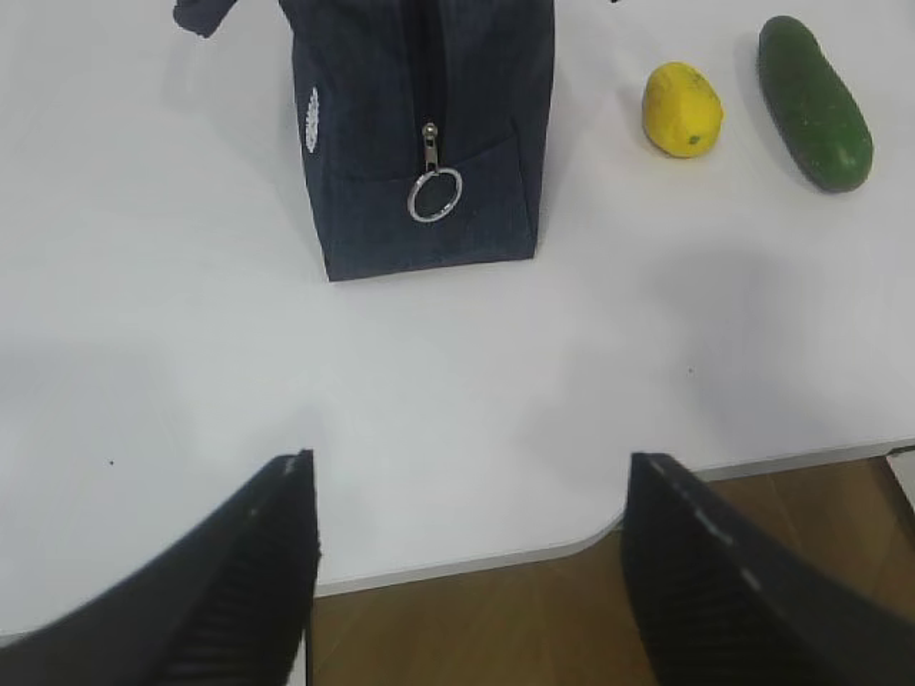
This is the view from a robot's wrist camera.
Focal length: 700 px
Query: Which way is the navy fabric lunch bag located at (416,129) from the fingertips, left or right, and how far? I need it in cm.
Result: left by 2.5 cm
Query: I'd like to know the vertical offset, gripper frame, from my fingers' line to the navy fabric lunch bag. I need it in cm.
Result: up by 3.5 cm
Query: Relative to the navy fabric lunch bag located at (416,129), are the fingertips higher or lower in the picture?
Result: lower
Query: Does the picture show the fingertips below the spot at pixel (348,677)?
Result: no
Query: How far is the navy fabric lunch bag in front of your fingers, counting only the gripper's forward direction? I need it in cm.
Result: 26.7 cm
